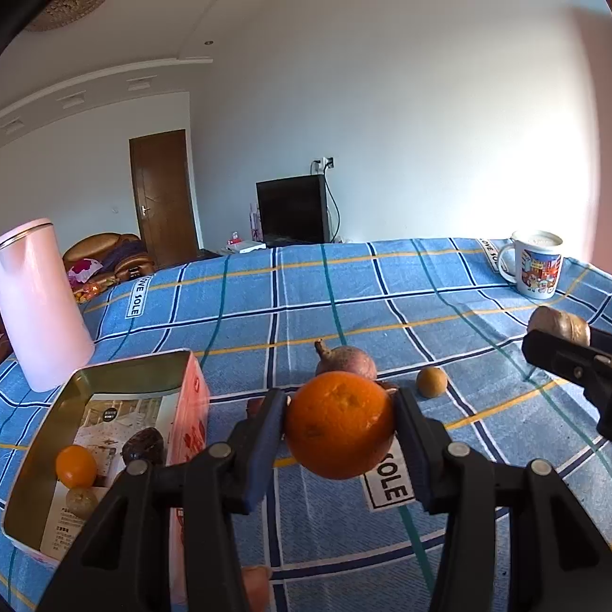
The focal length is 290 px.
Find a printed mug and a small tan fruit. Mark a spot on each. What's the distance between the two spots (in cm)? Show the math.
Printed mug: pixel (536, 270), depth: about 36.7 cm
Small tan fruit: pixel (431, 381), depth: about 22.0 cm
Difference across the image: about 26.6 cm
Depth difference = 36.7 - 22.0 = 14.7 cm
Total distance = sqrt(difference across the image^2 + depth difference^2) = sqrt(26.6^2 + 14.7^2) = 30.4 cm
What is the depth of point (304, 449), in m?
0.100
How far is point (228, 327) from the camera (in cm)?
35.0
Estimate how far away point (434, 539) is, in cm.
12.0
